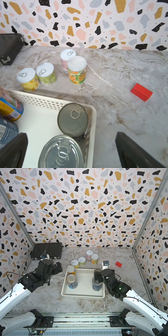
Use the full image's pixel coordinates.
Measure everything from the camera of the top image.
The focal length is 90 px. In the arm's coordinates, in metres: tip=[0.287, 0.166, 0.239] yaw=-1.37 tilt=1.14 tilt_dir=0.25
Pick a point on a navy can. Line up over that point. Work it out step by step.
Navy can: at (62, 152)
Spot straight below the gripper: (78, 150)
Offset right in the picture: about -0.033 m
Offset up in the picture: about -0.003 m
Picture right, in the arm's axes = (cos(yaw), sin(yaw)) = (cos(-1.37), sin(-1.37)) = (0.199, -0.980)
Picture up, in the arm's axes = (-sin(yaw), cos(yaw)) = (0.980, 0.199)
Move = offset right * picture right + offset up * picture up = -0.033 * (0.199, -0.980) + (-0.003) * (0.980, 0.199) = (-0.010, 0.032) m
Target = tip + move = (0.287, 0.166) + (-0.010, 0.032) = (0.277, 0.198) m
Distance to move = sqrt((-0.010)^2 + 0.032^2) = 0.034 m
Already lined up (within 0.02 m)? 0.034 >= 0.02, so no
